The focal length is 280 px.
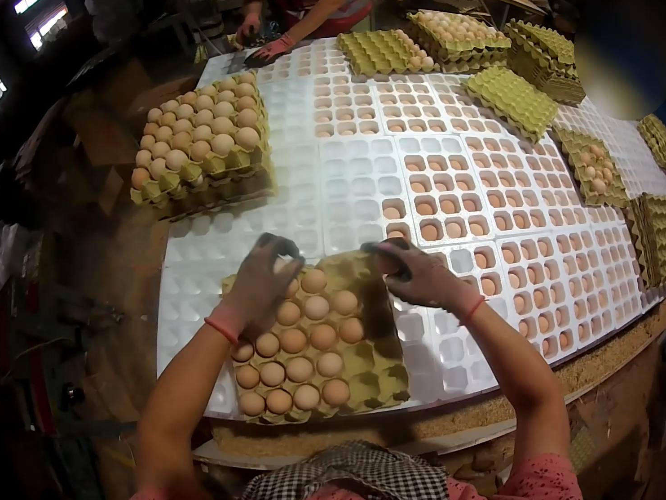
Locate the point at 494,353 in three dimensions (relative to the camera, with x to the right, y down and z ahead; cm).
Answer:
(20.3, 13.4, 28.9)

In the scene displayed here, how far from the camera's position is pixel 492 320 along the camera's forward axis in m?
0.303

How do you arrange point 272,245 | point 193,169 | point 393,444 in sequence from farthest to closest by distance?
1. point 393,444
2. point 193,169
3. point 272,245

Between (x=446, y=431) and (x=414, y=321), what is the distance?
1.107 ft

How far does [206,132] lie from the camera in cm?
44.7

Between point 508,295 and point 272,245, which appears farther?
point 508,295

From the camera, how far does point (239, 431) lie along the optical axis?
1.862ft

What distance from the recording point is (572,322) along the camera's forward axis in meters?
0.436

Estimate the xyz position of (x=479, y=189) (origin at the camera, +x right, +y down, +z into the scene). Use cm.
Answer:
(33.5, -13.7, 55.7)

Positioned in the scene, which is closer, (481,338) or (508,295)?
(481,338)

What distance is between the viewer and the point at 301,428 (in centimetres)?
57.9

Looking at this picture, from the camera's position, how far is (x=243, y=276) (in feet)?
1.175

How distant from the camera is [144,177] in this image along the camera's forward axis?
42.6 centimetres

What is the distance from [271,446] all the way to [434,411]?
1.338 feet

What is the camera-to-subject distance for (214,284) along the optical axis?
54.4cm

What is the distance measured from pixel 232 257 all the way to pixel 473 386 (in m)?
0.554

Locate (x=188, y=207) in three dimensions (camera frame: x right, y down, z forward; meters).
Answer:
(-0.307, -0.088, 0.525)

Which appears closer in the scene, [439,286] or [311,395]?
[439,286]

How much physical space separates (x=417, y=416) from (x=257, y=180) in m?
0.667

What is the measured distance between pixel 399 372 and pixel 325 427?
30.9 centimetres

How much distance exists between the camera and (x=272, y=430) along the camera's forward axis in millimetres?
576

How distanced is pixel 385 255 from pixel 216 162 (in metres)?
0.333

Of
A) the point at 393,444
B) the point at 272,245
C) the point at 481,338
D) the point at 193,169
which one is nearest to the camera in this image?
the point at 481,338
